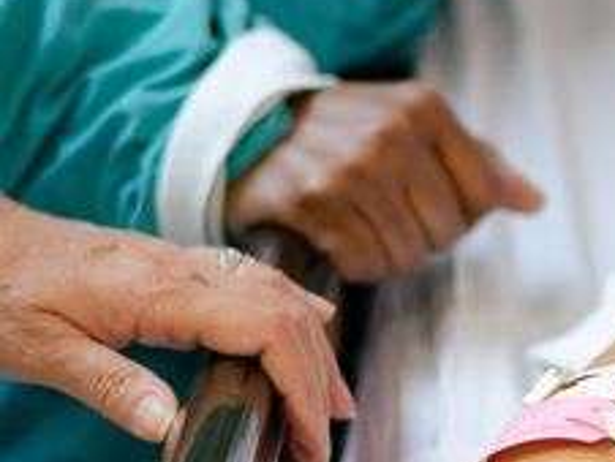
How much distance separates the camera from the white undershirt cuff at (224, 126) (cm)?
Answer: 132.4 centimeters.
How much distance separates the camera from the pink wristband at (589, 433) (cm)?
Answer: 107.8 centimeters.
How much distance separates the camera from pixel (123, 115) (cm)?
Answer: 132.9 centimeters.
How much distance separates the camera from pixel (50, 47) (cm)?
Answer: 131.9 centimeters.
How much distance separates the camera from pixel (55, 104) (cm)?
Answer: 133.5 centimeters.
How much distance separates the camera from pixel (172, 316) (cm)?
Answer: 114.8 centimeters.
